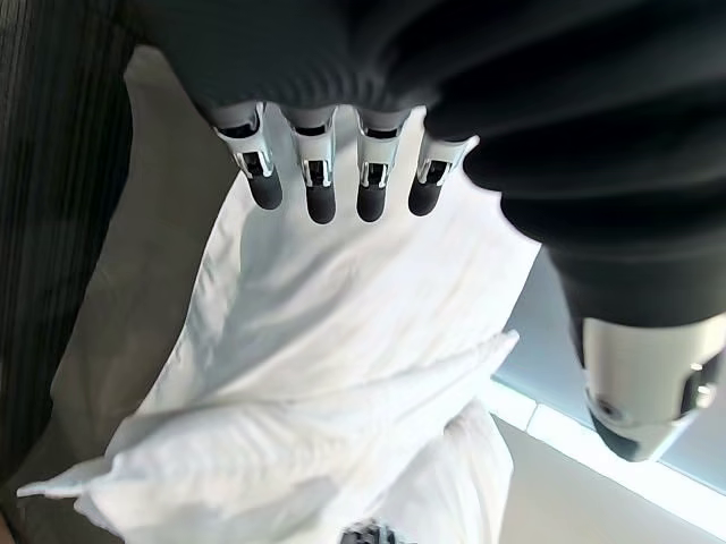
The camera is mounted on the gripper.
Give me the range from the camera to the point at (93, 306). A rough figure will do.
467 millimeters
what is distance between the point at (509, 196) and the point at (93, 306)
A rough figure will do.
555 millimeters
Guess how far the point at (90, 351) is from the lens. A rough figure will do.
438 millimeters
Let me know the depth of the point at (365, 57). A rough figure will do.
61 millimeters
